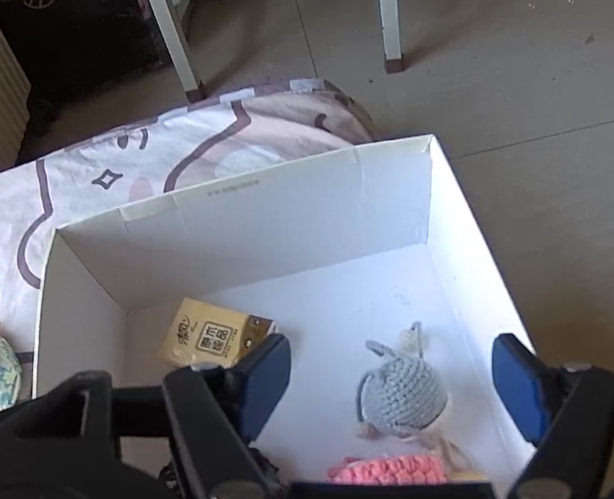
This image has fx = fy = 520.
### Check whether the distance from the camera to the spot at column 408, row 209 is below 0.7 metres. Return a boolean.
true

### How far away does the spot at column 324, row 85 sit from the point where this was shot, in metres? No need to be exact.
~0.57 metres

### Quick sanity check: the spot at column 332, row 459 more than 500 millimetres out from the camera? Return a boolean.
false

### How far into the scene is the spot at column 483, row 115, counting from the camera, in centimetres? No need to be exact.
~71 centimetres

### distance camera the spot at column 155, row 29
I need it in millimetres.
~857 millimetres

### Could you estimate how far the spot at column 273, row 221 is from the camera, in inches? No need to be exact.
~14 inches

